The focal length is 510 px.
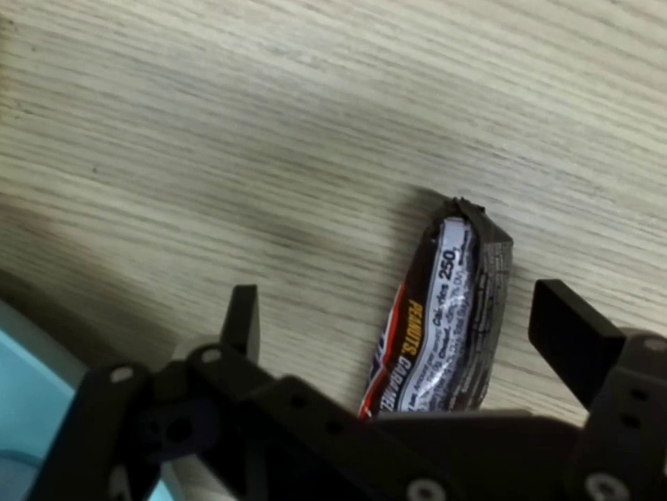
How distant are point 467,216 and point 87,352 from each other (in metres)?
0.140

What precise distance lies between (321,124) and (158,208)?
61 millimetres

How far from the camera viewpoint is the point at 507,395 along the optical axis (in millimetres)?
186

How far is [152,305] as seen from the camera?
0.176 metres

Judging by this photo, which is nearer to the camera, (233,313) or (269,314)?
(233,313)

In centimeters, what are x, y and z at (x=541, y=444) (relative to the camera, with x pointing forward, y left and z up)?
(9.3, -3.7, -3.5)

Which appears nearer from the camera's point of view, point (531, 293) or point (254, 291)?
point (254, 291)

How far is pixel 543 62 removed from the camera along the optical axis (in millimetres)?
159

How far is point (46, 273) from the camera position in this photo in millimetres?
172

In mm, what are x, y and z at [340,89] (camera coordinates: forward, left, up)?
(160, -2, 50)

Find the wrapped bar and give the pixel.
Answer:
(441, 323)

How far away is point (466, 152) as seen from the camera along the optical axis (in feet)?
0.541

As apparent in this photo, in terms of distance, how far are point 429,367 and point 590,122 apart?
3.55 inches

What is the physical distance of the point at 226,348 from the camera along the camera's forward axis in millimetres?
118

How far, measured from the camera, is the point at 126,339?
17.9cm

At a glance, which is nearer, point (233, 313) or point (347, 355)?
point (233, 313)

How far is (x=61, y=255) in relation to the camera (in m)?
0.171

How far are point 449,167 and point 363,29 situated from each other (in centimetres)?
5.0
